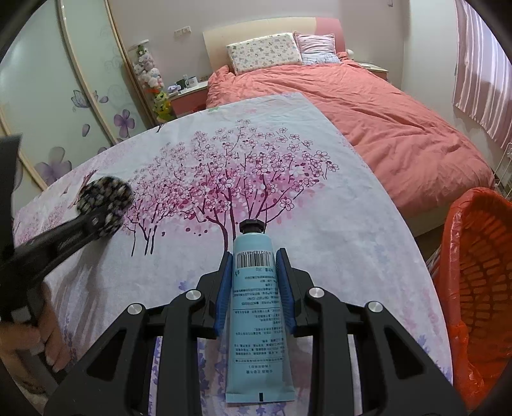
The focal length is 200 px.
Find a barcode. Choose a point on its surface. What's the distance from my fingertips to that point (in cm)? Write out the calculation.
Where the fingertips would meet: pixel (258, 263), depth ~ 12.9 cm
Barcode: pixel (248, 259), depth ~ 11.0 cm
Ahead = object depth - fingertip depth = 11.0 - 12.9 = -1.9 cm
Right of the fingertips ~ -0.6 cm
Down from the fingertips ~ -0.8 cm
Distance = sqrt(ahead**2 + right**2 + down**2) = sqrt((-1.9)**2 + (-0.6)**2 + (-0.8)**2) = 2.1 cm
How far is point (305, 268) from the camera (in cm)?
12.5
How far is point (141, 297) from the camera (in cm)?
12.8
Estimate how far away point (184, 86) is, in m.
1.671
